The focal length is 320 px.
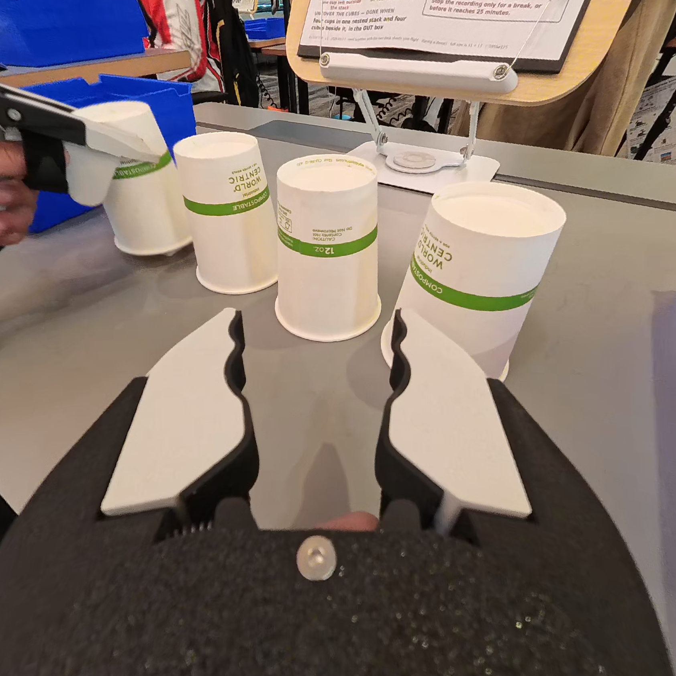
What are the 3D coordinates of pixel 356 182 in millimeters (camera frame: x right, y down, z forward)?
(10, -91, 188)

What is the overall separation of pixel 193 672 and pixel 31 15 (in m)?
0.965

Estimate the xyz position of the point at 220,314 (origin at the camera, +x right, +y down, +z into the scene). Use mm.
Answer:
(-43, -9, 115)

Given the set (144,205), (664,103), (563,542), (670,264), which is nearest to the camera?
(563,542)

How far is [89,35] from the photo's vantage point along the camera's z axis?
0.634 m

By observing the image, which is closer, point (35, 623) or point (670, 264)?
point (35, 623)

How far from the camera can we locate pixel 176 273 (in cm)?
30.6

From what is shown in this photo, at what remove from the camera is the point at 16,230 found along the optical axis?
0.771 feet

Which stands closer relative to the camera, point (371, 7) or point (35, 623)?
point (35, 623)

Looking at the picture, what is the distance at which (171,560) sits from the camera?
0.157 ft

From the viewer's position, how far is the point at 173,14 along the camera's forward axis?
972 mm

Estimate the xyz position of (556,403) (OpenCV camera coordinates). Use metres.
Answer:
(0.139, 0.041, 0.217)

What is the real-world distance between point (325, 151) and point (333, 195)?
44.1 cm

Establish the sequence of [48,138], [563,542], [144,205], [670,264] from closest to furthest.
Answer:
[563,542] → [48,138] → [144,205] → [670,264]

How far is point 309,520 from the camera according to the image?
165mm

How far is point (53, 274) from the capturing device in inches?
11.87

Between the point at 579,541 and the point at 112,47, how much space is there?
1065mm

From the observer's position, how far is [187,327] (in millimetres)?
256

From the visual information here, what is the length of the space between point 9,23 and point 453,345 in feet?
3.094

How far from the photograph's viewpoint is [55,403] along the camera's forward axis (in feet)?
0.674

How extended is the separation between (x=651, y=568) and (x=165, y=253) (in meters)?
0.402

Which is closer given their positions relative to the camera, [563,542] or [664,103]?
[563,542]
